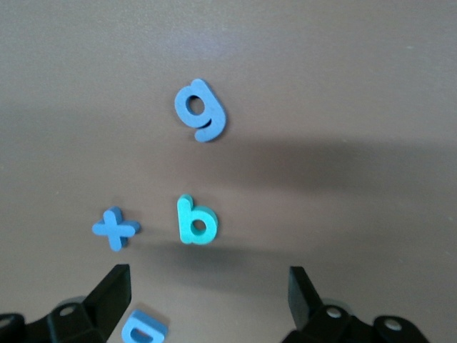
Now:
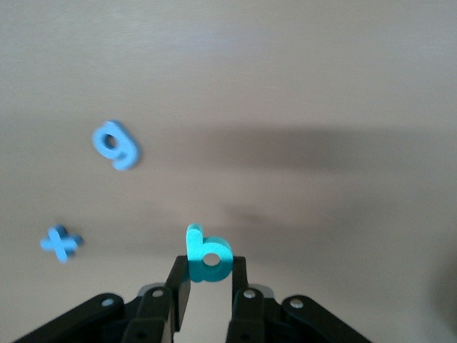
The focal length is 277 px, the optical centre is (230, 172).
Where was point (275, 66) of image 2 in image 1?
[417, 16]
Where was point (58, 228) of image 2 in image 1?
[115, 211]
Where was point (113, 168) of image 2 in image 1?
[193, 140]
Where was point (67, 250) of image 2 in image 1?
[122, 237]
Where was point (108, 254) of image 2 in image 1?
[170, 245]
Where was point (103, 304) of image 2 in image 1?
on the gripper
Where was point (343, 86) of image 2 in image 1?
out of view
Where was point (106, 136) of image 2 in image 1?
[192, 97]
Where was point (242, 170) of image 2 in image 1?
[351, 151]
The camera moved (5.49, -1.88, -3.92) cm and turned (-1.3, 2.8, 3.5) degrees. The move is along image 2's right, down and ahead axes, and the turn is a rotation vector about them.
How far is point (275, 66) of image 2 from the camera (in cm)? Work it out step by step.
In image 1: (417, 16)
Lens distortion: small
With the camera's turn undone = (417, 16) rotated by (1.3, -2.8, -3.5) degrees = (390, 2)
Shift in x = 390 − 275 = 115 px
Pixels from centre = 390 − 230 = 160 px
Depth = (focal length × move right − pixels from centre × move ahead) ÷ shift = (277 × 5.49 − 160 × (-3.92)) ÷ 115 = (1520.73 − (-627.2)) ÷ 115 = 2147.93 ÷ 115 = 18.7 cm
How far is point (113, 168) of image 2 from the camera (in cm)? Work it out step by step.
In image 1: (193, 140)
Lens distortion: small
With the camera's turn undone = (193, 140) rotated by (1.3, -2.8, -3.5) degrees = (177, 136)
Shift in x = 177 − 113 = 64 px
Pixels from centre = 177 − 230 = -53 px
Depth = (focal length × move right − pixels from centre × move ahead) ÷ shift = (277 × 5.49 − (-53) × (-3.92)) ÷ 64 = (1520.73 − 207.76) ÷ 64 = 1312.97 ÷ 64 = 20.5 cm
